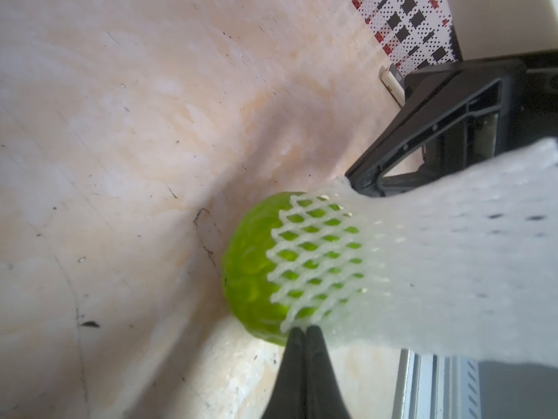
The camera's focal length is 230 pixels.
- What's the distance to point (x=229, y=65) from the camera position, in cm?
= 20.1
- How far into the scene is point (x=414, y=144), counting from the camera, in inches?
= 4.4
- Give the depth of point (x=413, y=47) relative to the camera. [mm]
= 476
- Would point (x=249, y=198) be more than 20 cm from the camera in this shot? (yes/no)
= no
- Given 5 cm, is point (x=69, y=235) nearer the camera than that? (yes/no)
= no
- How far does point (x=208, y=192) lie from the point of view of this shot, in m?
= 0.154
